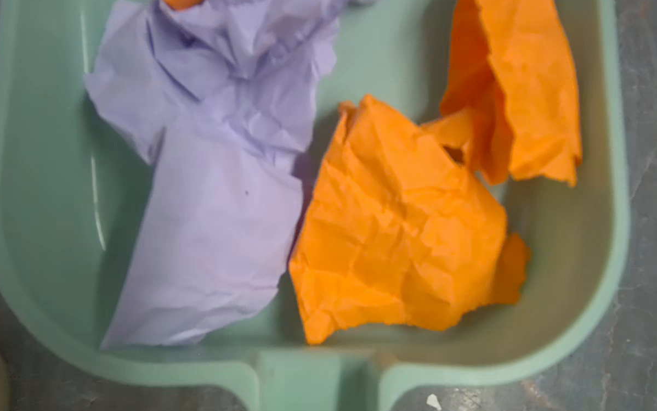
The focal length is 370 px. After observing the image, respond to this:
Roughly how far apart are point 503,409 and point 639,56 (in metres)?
0.238

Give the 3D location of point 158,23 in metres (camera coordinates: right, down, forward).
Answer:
(-0.051, -0.050, 0.116)

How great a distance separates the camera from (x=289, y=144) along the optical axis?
0.375 ft

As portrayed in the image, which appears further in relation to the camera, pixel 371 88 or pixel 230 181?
pixel 371 88

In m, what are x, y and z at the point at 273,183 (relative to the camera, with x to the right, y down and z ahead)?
(-0.016, -0.005, 0.108)

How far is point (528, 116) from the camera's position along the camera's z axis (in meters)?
0.103

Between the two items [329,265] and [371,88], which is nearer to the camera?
[329,265]

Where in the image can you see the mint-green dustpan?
(38, 208)

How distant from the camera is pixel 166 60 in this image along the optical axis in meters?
0.114

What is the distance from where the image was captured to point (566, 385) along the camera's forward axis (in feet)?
0.733

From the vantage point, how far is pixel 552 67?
0.352 feet

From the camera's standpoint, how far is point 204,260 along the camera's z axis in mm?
101

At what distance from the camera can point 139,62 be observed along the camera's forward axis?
11.2 cm

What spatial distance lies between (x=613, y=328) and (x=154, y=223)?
27.2cm

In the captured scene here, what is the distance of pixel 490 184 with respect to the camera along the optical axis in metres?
0.119

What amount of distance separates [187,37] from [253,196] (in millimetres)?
49

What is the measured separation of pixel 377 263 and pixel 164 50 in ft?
0.283
